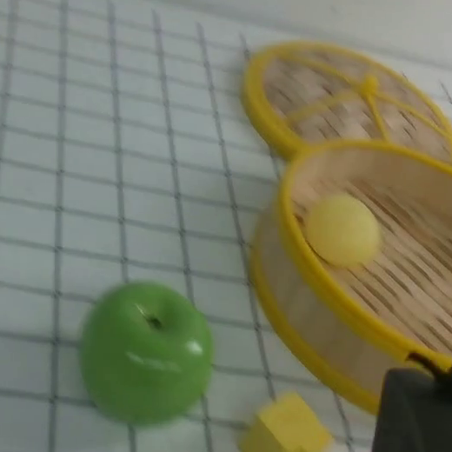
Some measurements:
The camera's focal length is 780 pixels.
Could a parallel gripper set to 0.13 metres close around the green apple at pixel (145,352)? Return a boolean. true
